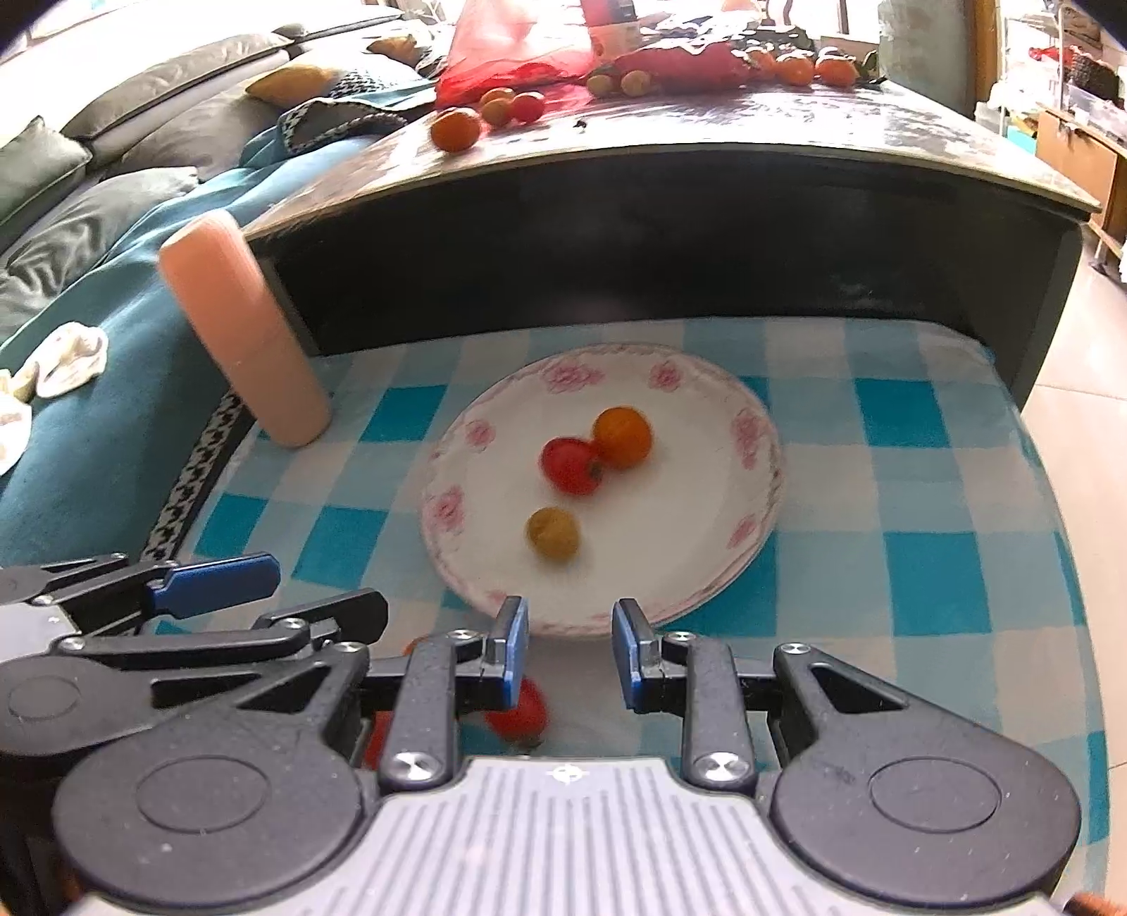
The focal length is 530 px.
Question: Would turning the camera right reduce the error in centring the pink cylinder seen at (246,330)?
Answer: no

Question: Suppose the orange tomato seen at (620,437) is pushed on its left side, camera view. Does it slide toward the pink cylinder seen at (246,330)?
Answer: no

